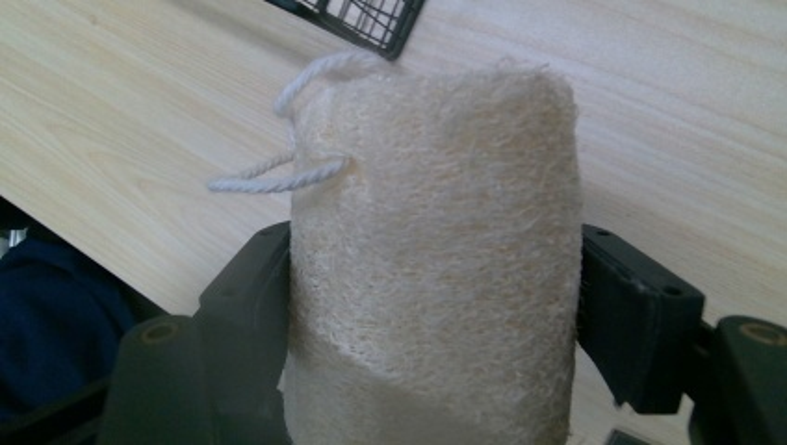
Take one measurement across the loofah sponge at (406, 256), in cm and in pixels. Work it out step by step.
Actual size ≈ 5.4 cm
Edges: (292, 256), (580, 256)
Size in the image = 580 - 292 = 288 px
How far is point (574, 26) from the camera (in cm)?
16.3
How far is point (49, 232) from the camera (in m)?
0.381
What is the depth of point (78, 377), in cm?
33.2
